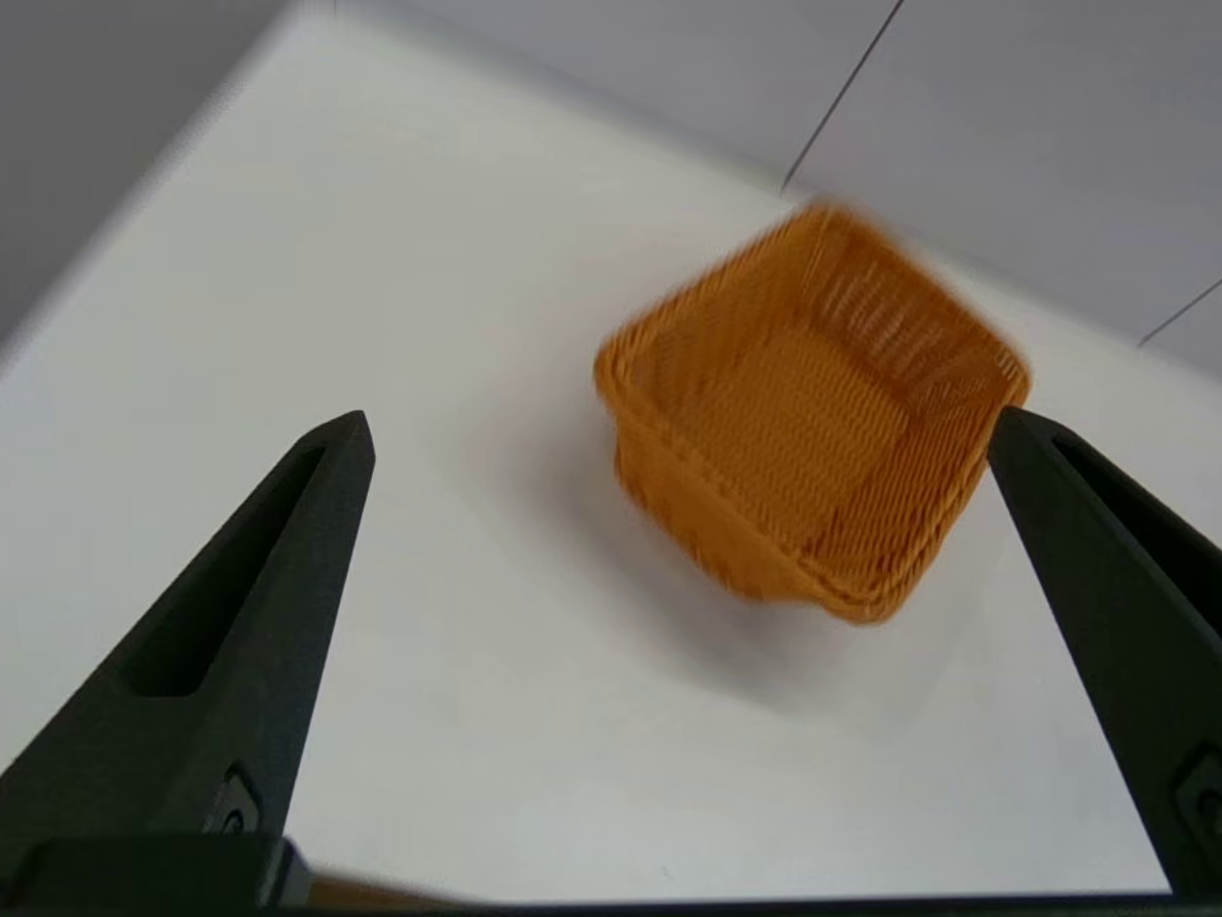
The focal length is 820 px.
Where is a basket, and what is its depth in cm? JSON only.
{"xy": [814, 406], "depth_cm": 55.8}
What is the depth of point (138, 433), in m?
0.377
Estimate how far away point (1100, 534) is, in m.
0.095
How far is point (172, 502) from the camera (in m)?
0.368
